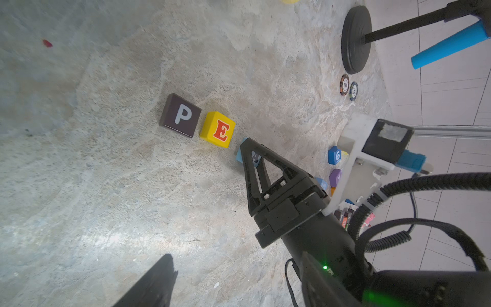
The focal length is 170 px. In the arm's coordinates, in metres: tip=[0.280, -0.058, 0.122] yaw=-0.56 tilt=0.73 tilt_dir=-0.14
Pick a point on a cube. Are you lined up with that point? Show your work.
Cube: pixel (331, 160)
Where the gripper would land if lowered straight down: (171, 196)
Error right in the picture ≈ 0.342 m
Error up in the picture ≈ -0.006 m, after correcting for the viewing angle (in raw pixels, the point is above the landing spot)
Picture right, in the arm's axes = (cos(yaw), sin(yaw)) = (cos(-0.56), sin(-0.56)) = (0.847, -0.531)
Picture up, in the arm's axes = (-sin(yaw), cos(yaw)) = (0.531, 0.847)
Move = error right * picture right + error up * picture up = 0.342 * (0.847, -0.531) + (-0.006) * (0.531, 0.847) = (0.286, -0.187) m
Target = tip + move = (0.280, -0.058) + (0.286, -0.187) = (0.566, -0.245) m
Distance to move = sqrt(0.286^2 + (-0.187)^2) = 0.342 m
Lined up (within 0.02 m)? 0.342 >= 0.02, so no
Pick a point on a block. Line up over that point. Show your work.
Block: pixel (217, 131)
Where the gripper would land if lowered straight down: (171, 196)
Error right in the picture ≈ 0.044 m
Error up in the picture ≈ 0.062 m
Picture right, in the arm's axes = (cos(yaw), sin(yaw)) = (cos(-0.56), sin(-0.56)) = (0.847, -0.531)
Picture up, in the arm's axes = (-sin(yaw), cos(yaw)) = (0.531, 0.847)
Move = error right * picture right + error up * picture up = 0.044 * (0.847, -0.531) + 0.062 * (0.531, 0.847) = (0.070, 0.029) m
Target = tip + move = (0.280, -0.058) + (0.070, 0.029) = (0.350, -0.029) m
Distance to move = sqrt(0.070^2 + 0.029^2) = 0.076 m
Lined up already (within 0.02 m)? 0.076 >= 0.02, so no
